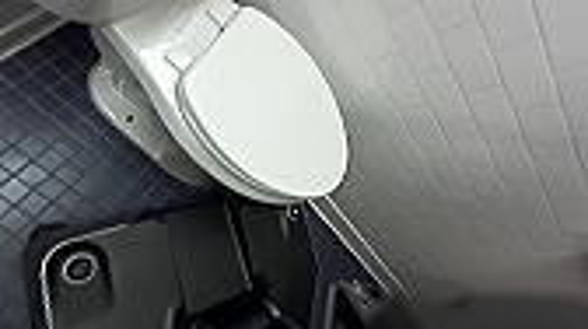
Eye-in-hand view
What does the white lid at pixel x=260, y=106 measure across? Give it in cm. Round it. 40 centimeters
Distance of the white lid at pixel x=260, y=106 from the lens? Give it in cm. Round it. 65 centimeters
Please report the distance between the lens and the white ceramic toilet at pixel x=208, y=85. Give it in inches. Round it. 23 inches
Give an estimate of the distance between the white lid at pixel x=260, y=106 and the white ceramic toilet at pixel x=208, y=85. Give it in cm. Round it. 12 centimeters
